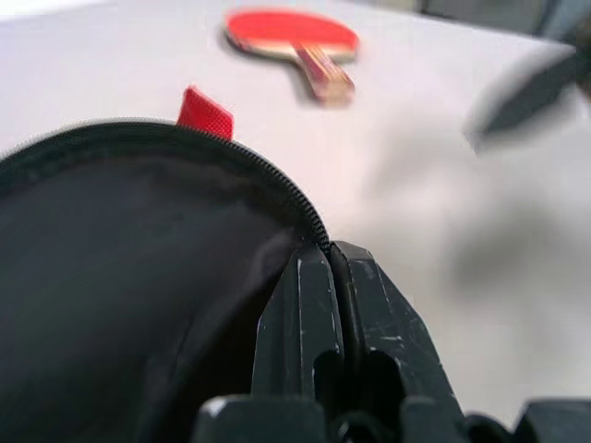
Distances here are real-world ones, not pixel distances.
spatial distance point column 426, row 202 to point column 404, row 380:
8.3 in.
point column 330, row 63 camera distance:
14.8 in.
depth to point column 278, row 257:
4.2 in.
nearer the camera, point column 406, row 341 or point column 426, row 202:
Point column 406, row 341.
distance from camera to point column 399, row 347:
2.4 in.
